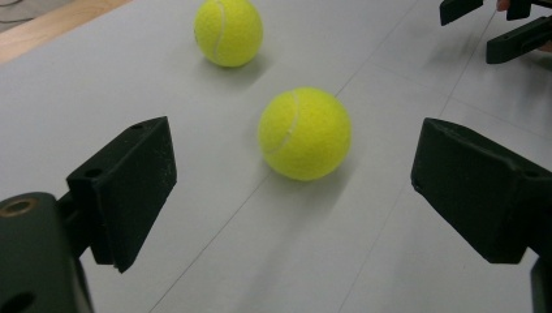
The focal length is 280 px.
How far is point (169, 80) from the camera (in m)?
0.282
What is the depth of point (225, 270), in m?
0.181
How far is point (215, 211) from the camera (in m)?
0.204
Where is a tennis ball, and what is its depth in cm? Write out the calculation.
Location: (303, 134)
Edge pixels: (258, 134), (350, 134)
Size in the image = 350 - 258 = 92 px
Actual size ≈ 6.3 cm
Distance = focal length · actual size / size in the image = 280 · 6.3 / 92 = 19.2 cm
